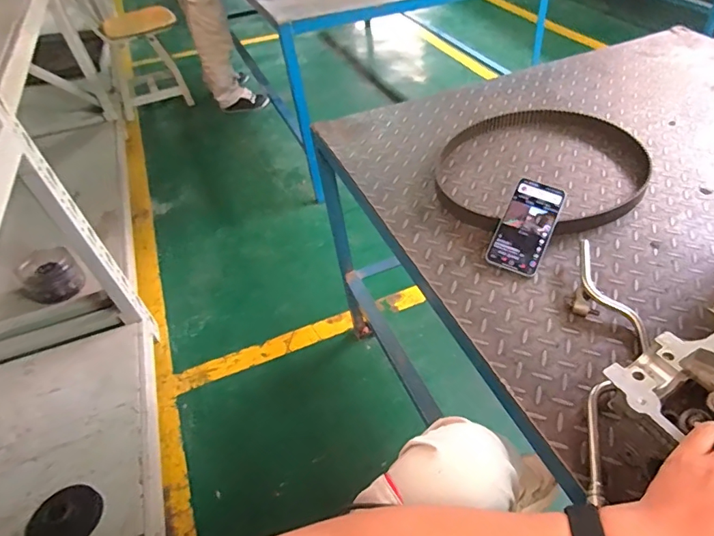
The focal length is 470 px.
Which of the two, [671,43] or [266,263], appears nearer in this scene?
[671,43]

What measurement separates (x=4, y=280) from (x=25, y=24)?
2.401 ft

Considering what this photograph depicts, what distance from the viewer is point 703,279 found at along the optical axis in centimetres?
60.2

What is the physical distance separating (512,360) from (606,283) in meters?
0.196

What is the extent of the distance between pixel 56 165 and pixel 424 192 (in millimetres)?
1741

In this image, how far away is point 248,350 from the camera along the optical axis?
142.7 cm

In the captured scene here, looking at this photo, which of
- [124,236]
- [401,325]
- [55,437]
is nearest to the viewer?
[55,437]

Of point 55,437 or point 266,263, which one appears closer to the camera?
point 55,437

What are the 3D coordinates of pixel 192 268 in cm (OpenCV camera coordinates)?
(-56.6, 0.6, 174.3)

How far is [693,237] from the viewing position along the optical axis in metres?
0.656

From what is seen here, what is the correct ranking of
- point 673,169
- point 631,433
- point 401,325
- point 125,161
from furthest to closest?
point 125,161, point 401,325, point 673,169, point 631,433

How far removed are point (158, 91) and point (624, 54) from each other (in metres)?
2.226

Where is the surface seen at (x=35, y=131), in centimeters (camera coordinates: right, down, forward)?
(-127.9, -54.2, 212.2)

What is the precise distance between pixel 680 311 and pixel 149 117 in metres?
2.500

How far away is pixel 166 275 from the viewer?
173.4 centimetres

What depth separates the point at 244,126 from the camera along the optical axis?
237.2cm

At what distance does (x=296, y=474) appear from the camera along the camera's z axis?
112.6 cm

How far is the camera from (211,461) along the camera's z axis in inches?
46.85

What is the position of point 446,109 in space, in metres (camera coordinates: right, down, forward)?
(0.189, -0.325, 0.973)

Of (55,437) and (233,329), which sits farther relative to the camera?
(233,329)

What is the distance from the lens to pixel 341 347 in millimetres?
1401

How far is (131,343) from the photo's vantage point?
1.348 metres

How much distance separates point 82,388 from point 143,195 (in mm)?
971
